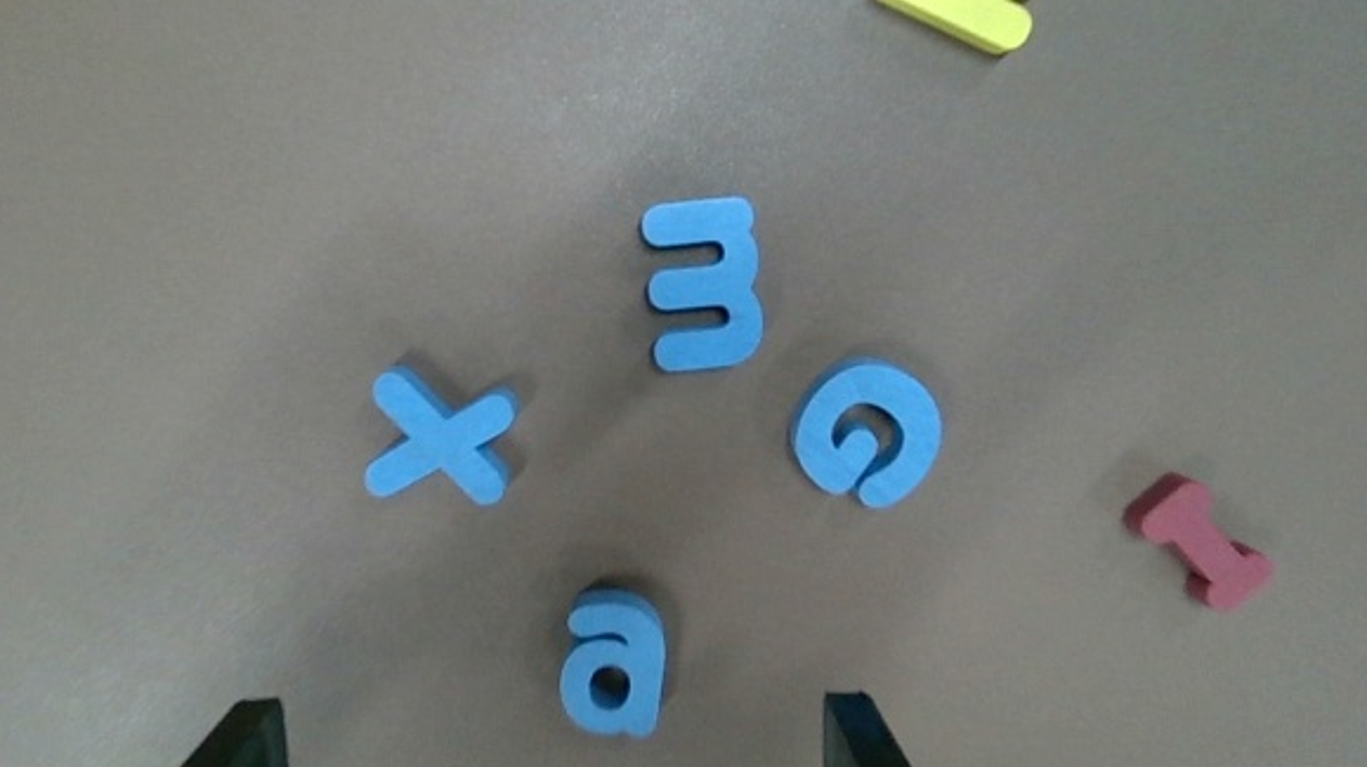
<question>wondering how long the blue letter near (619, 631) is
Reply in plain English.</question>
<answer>My estimate is 0.036 m.</answer>
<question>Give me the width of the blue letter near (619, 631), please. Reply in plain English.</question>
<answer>0.022 m</answer>
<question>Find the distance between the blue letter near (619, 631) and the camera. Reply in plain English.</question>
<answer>That's 0.210 m.</answer>
